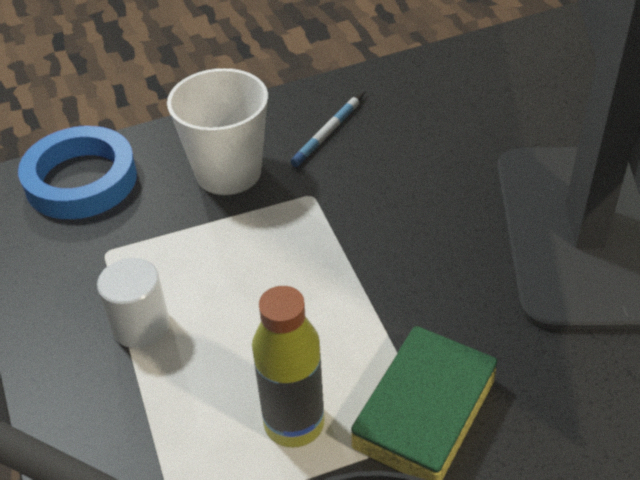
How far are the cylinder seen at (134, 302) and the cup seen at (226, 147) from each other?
18.2 centimetres
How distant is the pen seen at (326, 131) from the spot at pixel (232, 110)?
9.9 centimetres
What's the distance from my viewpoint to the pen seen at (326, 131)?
90.7 centimetres
